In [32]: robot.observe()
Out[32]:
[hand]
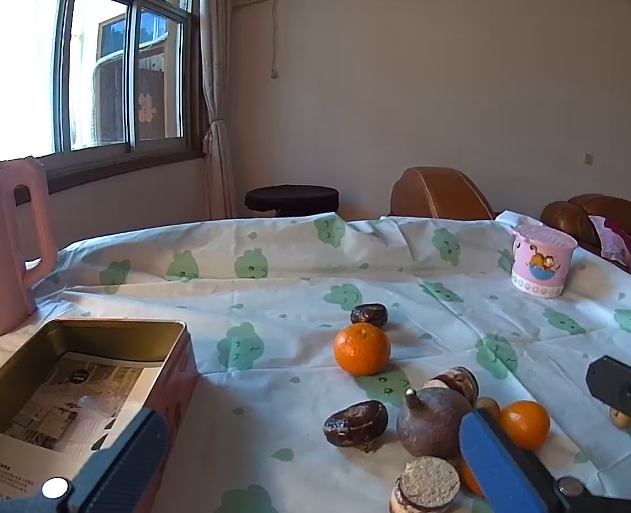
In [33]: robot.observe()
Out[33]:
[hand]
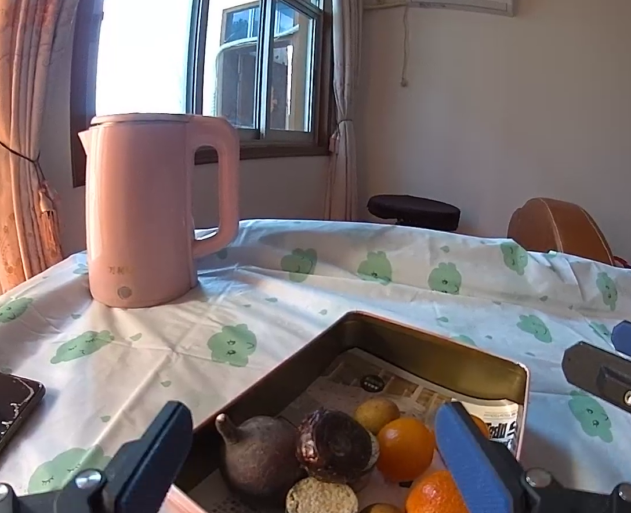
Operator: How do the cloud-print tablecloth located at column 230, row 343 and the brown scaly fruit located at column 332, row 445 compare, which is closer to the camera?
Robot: the brown scaly fruit
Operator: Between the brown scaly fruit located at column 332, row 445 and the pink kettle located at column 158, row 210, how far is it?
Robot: 0.31 meters
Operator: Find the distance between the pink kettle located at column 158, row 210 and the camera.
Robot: 0.36 meters
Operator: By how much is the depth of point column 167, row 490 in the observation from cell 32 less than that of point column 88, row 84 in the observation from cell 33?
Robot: 0.69 meters
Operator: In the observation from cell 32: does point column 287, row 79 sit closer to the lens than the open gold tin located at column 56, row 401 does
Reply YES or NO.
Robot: NO
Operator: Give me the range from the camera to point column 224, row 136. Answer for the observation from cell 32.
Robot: 2.32 meters
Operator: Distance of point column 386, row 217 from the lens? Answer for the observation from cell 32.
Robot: 0.56 meters
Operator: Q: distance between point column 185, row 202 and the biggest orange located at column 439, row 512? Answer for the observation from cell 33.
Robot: 0.37 meters
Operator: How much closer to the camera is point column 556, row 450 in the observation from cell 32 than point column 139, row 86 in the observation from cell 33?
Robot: 0.95 meters
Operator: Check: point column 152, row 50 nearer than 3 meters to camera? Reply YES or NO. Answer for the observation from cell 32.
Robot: YES
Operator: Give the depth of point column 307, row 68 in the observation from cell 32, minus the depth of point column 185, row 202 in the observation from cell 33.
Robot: 1.98 meters
